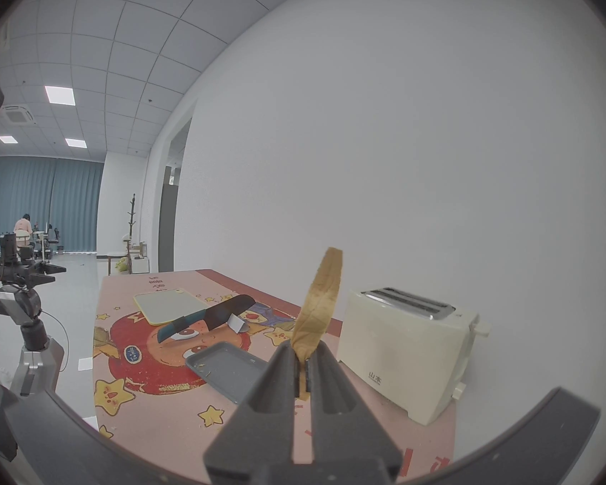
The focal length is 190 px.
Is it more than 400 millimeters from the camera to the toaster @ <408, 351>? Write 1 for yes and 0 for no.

0

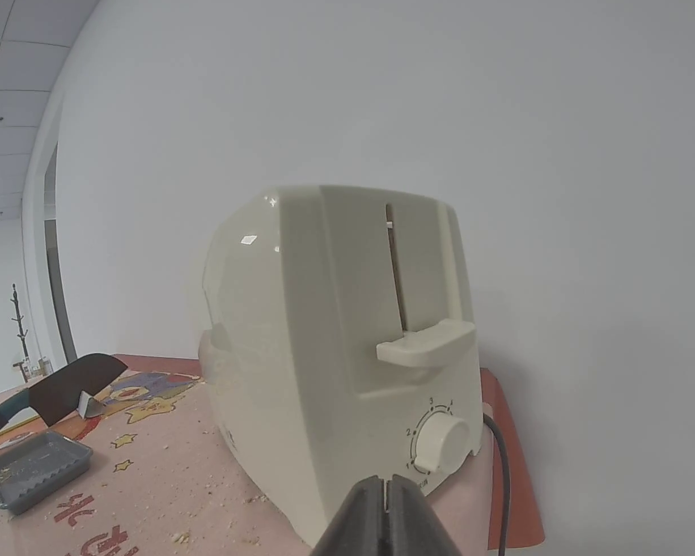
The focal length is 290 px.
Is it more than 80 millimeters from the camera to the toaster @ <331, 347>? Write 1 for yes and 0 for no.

1

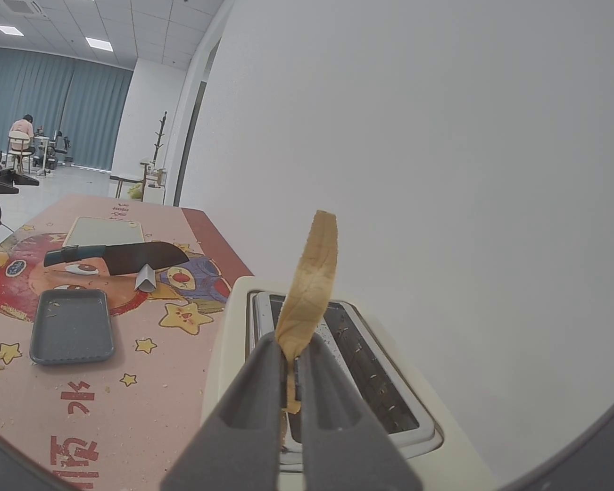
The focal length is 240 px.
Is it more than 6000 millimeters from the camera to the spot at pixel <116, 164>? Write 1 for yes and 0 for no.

0

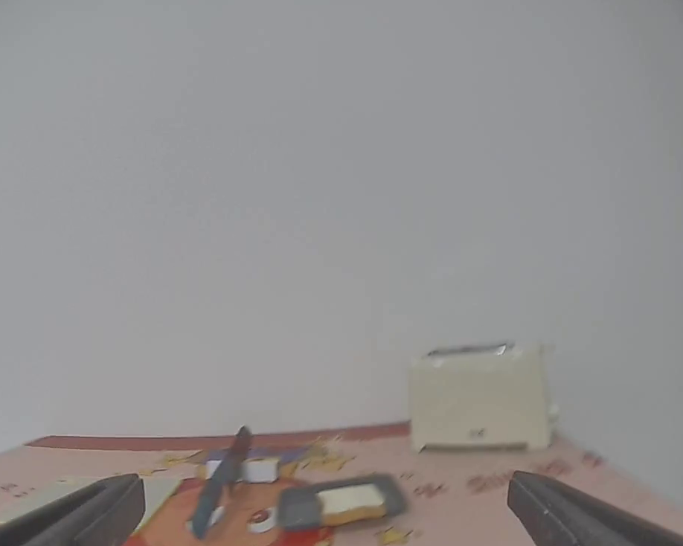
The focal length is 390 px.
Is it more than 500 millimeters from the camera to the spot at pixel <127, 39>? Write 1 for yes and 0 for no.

1

